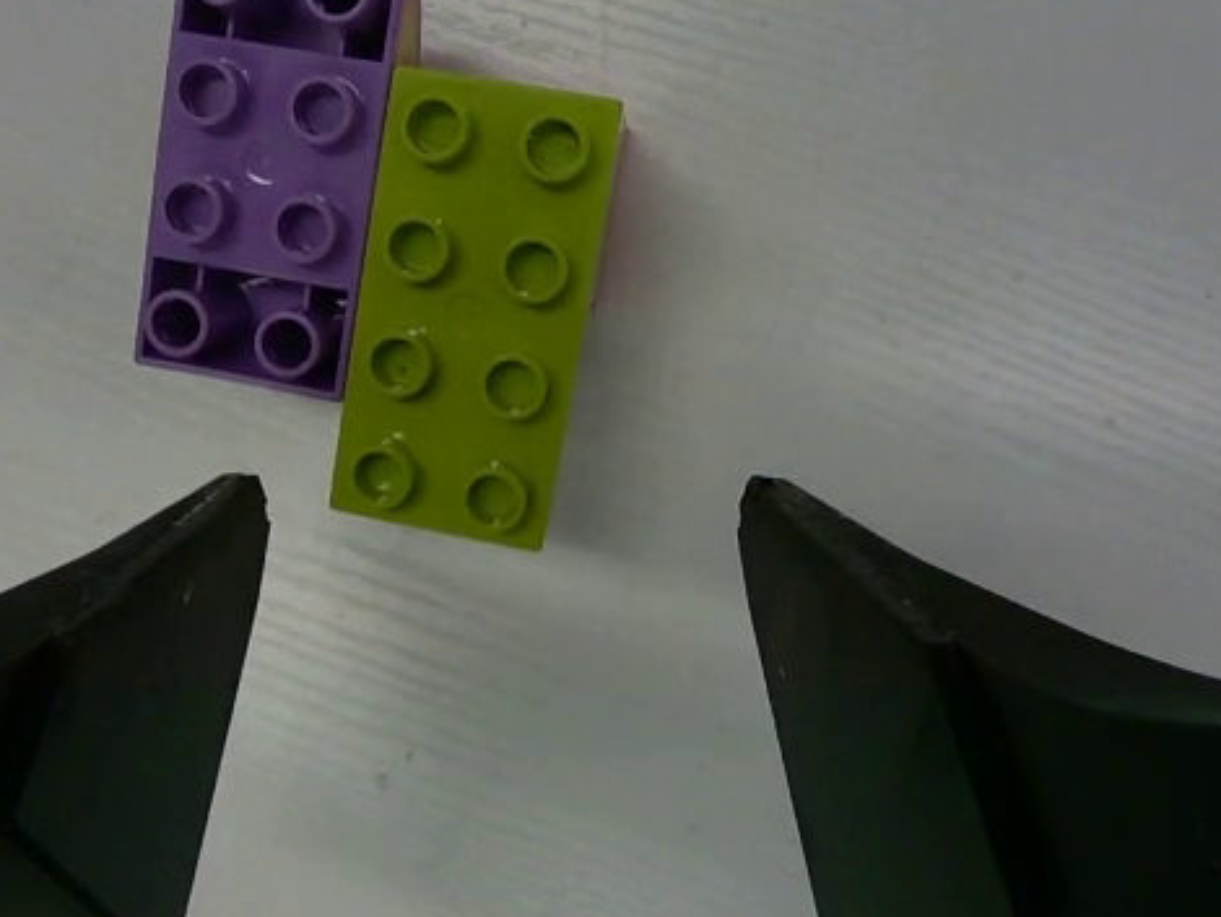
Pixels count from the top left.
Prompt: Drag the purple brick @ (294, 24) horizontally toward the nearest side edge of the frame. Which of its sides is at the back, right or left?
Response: right

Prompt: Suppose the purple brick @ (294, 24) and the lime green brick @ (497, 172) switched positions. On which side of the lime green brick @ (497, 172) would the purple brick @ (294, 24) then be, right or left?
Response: right

